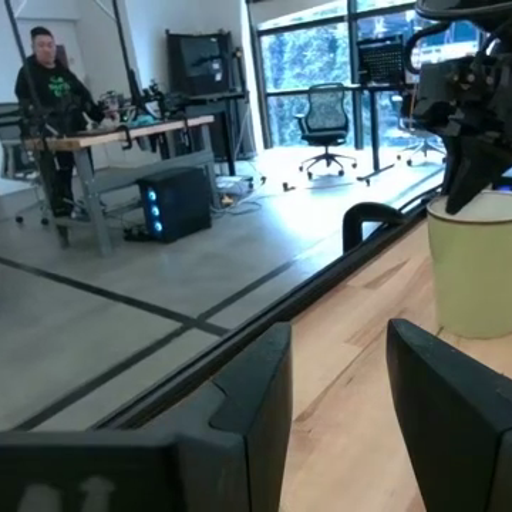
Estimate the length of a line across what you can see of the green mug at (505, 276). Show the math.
True span: about 13.3 cm
Opposite edges: (498, 192), (511, 331)
Span in the image = sqrt((511 - 498)^2 + (331 - 192)^2) = 140 px
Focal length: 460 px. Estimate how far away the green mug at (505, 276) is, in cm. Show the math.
Depth = focal length * true span / span in the image = 460 * 13.3 / 140 = 43.7 cm
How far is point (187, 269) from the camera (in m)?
2.914
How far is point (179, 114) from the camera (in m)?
3.654
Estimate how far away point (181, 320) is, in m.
2.275
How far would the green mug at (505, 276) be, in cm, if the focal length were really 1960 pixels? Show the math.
Depth = focal length * true span / span in the image = 1960 * 13.3 / 140 = 186.2 cm
